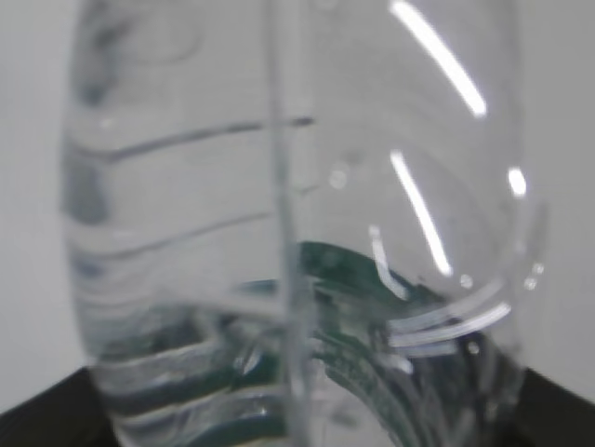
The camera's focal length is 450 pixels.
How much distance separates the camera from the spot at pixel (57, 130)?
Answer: Looks like 414 millimeters.
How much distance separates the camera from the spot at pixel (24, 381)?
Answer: Looks like 349 millimeters.
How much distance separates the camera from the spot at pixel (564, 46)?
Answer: Looks like 310 millimeters.
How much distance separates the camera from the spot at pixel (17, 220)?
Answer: Looks like 349 millimeters.
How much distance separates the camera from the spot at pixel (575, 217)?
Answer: Looks like 304 millimeters.
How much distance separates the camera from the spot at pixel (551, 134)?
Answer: Looks like 319 millimeters.
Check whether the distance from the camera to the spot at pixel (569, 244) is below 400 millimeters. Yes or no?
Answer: Yes
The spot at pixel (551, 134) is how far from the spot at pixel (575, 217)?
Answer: roughly 60 millimeters
